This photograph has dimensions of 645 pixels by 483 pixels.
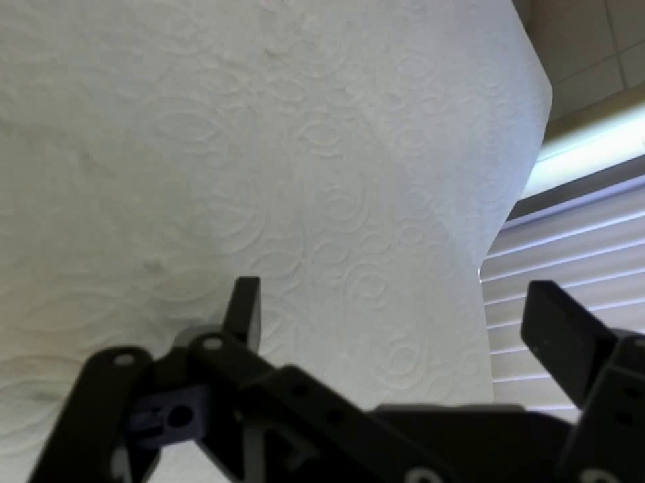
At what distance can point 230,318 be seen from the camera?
0.13 metres

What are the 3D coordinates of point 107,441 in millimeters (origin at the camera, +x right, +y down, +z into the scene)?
(-37, 34, 82)

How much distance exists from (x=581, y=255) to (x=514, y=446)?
0.989ft

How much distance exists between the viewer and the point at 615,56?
0.42m

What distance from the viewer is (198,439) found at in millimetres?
116

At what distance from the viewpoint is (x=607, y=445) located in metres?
0.08

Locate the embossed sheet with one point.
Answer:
(267, 168)

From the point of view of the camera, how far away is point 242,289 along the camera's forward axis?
0.14 m

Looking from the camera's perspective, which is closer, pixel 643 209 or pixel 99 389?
pixel 99 389

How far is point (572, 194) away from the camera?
1.236 feet

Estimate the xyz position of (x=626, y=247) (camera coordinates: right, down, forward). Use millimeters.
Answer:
(198, 4, 333)

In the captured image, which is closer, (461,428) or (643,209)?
(461,428)

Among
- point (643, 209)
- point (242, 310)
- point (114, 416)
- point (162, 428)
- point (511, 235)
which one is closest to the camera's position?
point (114, 416)

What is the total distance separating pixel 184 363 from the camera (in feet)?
0.37

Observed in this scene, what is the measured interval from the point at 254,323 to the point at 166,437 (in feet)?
0.12

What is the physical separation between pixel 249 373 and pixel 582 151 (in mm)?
405

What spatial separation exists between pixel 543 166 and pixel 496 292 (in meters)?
0.13

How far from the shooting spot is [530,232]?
38.9 cm
